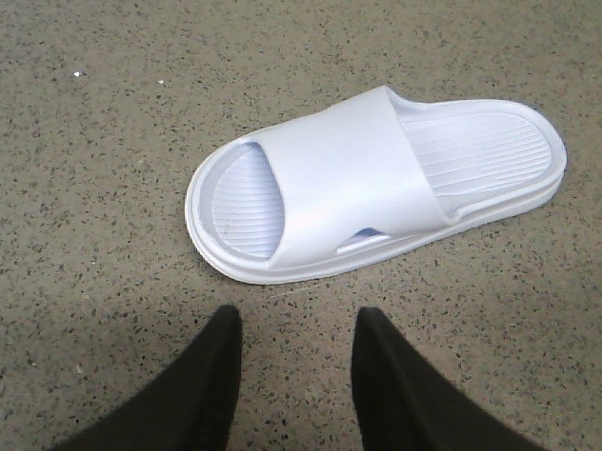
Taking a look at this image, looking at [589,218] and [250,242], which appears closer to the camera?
[250,242]

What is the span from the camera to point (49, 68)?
0.306 meters

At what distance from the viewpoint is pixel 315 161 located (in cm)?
24.8

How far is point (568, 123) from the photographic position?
0.345 meters

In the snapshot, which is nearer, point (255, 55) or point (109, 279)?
point (109, 279)

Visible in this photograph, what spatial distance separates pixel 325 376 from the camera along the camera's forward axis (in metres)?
0.248

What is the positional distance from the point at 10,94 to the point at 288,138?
18.2cm

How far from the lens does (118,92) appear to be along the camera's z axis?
30.5 cm

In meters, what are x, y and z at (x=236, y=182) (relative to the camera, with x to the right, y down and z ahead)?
(-0.037, -0.025, 0.266)

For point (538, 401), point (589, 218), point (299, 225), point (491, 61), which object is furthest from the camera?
point (491, 61)

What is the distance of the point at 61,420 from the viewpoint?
0.224 meters

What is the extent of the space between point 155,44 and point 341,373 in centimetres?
25.0

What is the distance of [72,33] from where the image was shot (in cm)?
32.0

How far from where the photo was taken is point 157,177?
0.283 m

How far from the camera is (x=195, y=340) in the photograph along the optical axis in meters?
0.094

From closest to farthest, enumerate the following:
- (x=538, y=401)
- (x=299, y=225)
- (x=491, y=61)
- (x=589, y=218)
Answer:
1. (x=299, y=225)
2. (x=538, y=401)
3. (x=589, y=218)
4. (x=491, y=61)

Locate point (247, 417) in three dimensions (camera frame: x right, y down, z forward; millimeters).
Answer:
(-26, 94, 235)

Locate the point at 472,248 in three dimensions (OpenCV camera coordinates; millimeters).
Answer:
(106, 14, 292)

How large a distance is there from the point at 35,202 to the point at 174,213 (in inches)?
3.00

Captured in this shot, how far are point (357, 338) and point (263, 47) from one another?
267 mm

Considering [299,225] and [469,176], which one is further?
[469,176]

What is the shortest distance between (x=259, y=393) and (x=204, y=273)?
2.75 inches

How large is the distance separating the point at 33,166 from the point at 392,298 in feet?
0.729
